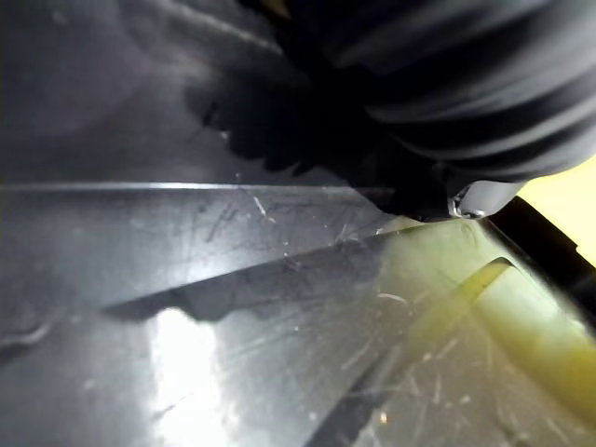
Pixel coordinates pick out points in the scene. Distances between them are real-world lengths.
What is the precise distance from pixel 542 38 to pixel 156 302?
0.514 feet

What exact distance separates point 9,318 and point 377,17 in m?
0.15

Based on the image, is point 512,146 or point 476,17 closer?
point 476,17

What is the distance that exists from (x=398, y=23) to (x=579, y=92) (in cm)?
6.6

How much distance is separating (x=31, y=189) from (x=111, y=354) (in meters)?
0.08

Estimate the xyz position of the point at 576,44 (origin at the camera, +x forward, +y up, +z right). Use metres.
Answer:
(0.086, 0.059, 0.082)

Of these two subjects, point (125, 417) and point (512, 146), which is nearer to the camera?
point (125, 417)

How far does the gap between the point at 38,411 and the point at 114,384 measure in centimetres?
1.9

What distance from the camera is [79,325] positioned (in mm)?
100

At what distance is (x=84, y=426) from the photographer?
86 millimetres

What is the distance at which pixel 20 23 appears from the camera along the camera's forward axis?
8.6 centimetres

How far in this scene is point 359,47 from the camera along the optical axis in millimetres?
107

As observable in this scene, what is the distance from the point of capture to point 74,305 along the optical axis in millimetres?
103

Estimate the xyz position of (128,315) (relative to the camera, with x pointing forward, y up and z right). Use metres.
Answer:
(0.110, -0.028, -0.066)

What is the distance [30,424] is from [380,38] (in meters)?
0.16

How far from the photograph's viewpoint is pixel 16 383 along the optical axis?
0.08 metres

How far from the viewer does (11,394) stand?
8.2 cm

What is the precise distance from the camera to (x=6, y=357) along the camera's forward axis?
0.282 feet

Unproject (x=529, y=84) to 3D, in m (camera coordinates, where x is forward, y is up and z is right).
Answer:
(0.096, 0.052, 0.074)

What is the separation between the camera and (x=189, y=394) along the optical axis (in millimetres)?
104
